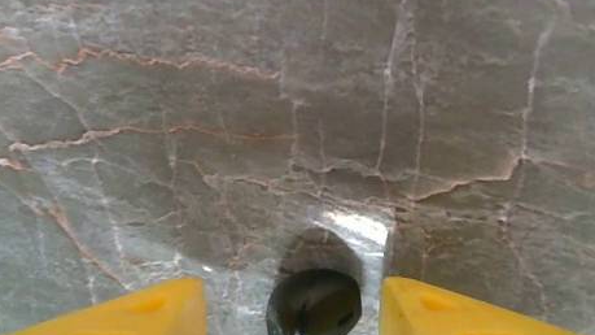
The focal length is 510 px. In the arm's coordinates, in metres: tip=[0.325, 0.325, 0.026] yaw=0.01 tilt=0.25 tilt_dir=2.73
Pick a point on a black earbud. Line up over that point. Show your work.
Black earbud: pixel (315, 308)
Going straight down, the gripper lands at: (292, 299)
Error right in the image ~ 0.005 m
Error up in the image ~ 0.001 m
Image right, in the arm's axes = (cos(yaw), sin(yaw)) = (cos(0.01), sin(0.01)) = (1.000, 0.010)
Image up, in the arm's axes = (-sin(yaw), cos(yaw)) = (-0.010, 1.000)
Move = error right * image right + error up * image up = 0.005 * (1.000, 0.010) + 0.001 * (-0.010, 1.000) = (0.005, 0.001) m
New position = tip + move = (0.325, 0.325) + (0.005, 0.001) = (0.330, 0.326) m
Length of the move = sqrt(0.005**2 + 0.001**2) = 0.005 m
Lined up to begin with (within 0.02 m)? 0.005 < 0.02, so yes
